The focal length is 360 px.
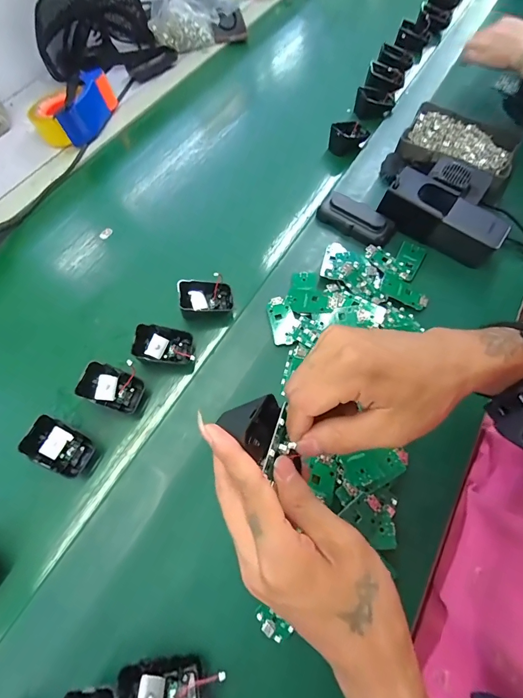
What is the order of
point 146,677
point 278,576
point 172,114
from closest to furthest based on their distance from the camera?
point 278,576 → point 146,677 → point 172,114

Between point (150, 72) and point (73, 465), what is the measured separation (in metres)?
0.756

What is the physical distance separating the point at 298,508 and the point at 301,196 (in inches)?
45.19

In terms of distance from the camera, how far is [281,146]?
3.515ft

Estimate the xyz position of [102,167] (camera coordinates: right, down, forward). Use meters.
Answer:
(-0.312, -0.354, 0.653)

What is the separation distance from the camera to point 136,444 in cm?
40.4

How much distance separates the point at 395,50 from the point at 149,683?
993 millimetres

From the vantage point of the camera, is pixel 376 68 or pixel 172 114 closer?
pixel 376 68

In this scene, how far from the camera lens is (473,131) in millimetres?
564

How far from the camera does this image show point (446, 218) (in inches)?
18.58

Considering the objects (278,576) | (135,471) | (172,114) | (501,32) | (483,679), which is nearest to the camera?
(278,576)

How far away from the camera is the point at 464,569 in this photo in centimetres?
36.6

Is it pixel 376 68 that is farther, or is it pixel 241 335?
pixel 376 68

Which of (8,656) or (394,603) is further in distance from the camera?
(8,656)

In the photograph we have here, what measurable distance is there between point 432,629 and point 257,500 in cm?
29.3

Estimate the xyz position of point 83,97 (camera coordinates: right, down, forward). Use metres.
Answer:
(-0.310, -0.436, 0.566)

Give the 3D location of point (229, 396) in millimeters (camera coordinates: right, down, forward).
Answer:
(-39, 52, 424)

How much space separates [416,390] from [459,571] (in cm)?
25.0

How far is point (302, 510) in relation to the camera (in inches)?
8.96

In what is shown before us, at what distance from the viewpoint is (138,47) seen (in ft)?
2.407

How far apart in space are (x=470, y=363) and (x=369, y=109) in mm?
589

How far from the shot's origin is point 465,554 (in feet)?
1.222

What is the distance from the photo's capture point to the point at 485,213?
0.486 m
